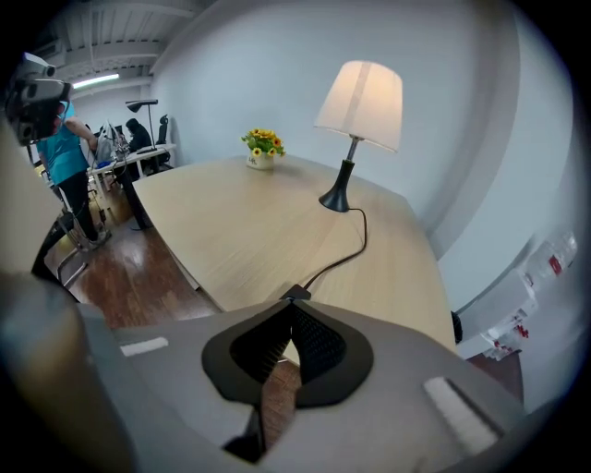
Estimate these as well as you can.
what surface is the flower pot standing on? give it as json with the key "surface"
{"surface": "light wooden table"}
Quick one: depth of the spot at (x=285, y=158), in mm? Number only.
817
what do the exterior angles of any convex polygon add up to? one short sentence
they always add up to 360 degrees, taking one at each corner.
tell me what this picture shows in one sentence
a wide-angle view over a black gripper shows a lit lamp with a white shade and a small pot of yellow flowers on a light wooden table, with people and desks in the background.
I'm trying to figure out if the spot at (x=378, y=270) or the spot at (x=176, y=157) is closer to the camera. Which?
spot at (x=378, y=270)
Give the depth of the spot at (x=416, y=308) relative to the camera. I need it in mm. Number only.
168
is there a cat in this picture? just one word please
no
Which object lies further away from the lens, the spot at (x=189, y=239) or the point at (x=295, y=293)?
spot at (x=189, y=239)
